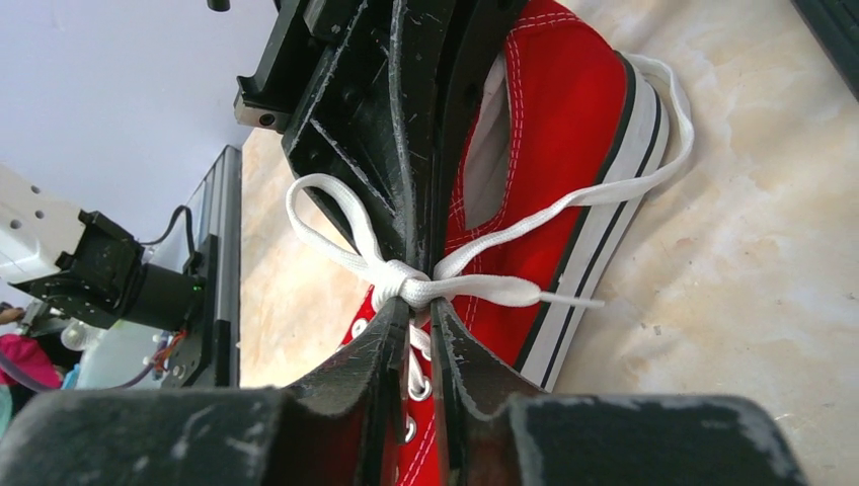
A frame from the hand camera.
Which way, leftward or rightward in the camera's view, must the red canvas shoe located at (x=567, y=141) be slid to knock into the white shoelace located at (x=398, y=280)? leftward
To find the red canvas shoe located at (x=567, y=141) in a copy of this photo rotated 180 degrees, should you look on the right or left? left
